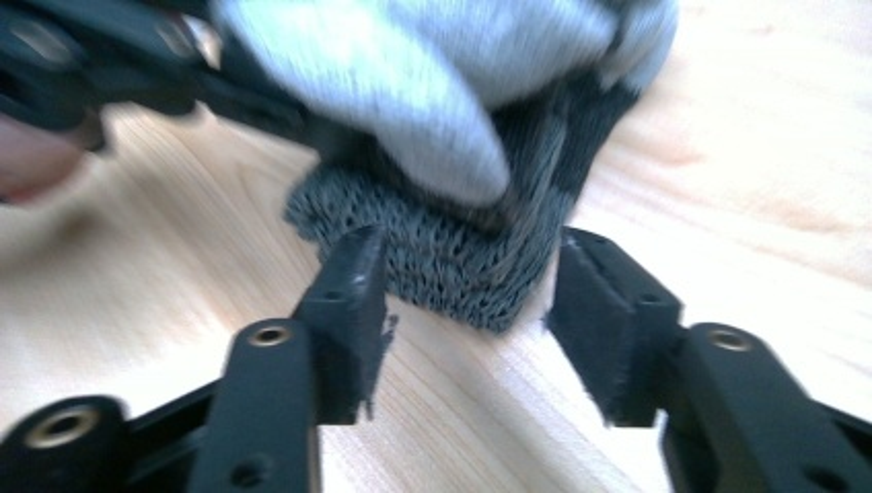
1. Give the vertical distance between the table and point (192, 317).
about 0.0 centimeters
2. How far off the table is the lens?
about 14.0 centimeters
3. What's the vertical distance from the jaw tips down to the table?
about 4.2 centimeters
